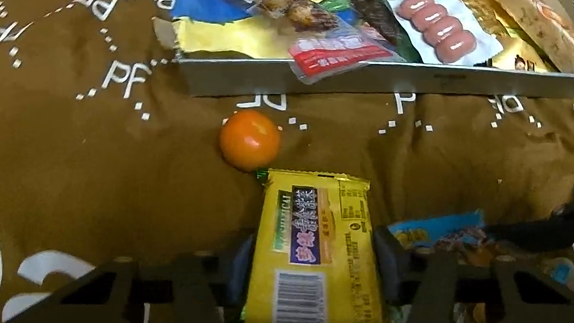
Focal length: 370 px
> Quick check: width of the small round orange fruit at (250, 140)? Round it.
3 cm
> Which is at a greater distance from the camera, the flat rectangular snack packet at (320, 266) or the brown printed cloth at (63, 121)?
the brown printed cloth
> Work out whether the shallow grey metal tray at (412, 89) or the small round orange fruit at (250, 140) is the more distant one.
the shallow grey metal tray
